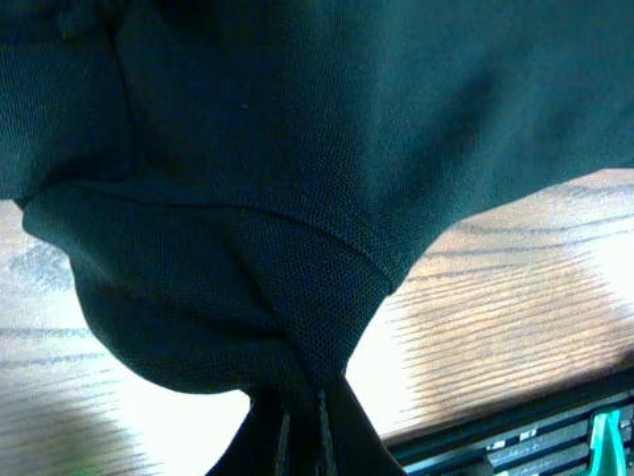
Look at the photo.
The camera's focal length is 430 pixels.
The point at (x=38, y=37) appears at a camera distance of 16.0 centimeters.
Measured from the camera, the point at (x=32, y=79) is 16.0 centimeters away.
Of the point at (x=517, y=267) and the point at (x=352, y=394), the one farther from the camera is the point at (x=517, y=267).
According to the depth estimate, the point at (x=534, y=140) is 25.1 centimeters from the camera.
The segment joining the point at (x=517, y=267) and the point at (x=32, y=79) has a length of 28.8 centimeters.
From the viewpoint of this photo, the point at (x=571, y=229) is 29.8 centimeters away.
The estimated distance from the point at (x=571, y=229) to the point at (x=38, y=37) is 32.1 centimeters.
